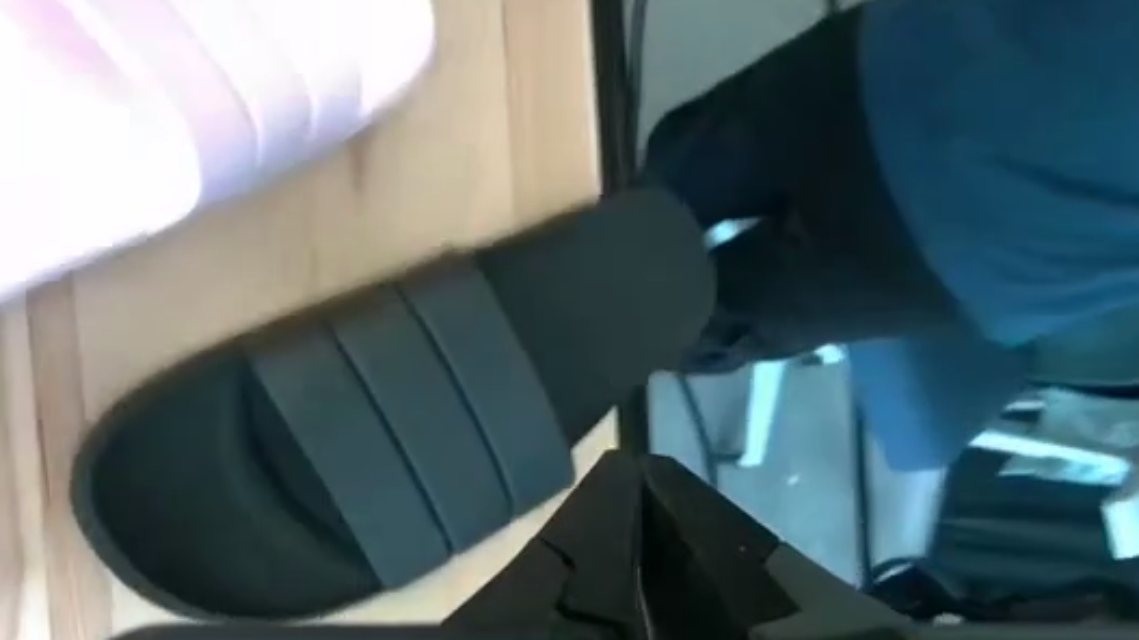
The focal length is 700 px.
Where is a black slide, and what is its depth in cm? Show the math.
Position in the image: (351, 442)
Edges: (357, 293), (458, 551)
Size in the image = sqrt((458 - 357)**2 + (551 - 293)**2) = 277 px
Physical size ~ 8.9 cm
Depth = focal length * physical size / size in the image = 700 * 8.9 / 277 = 22.5 cm
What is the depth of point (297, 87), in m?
0.221
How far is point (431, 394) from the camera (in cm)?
22.0
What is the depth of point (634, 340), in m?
0.299
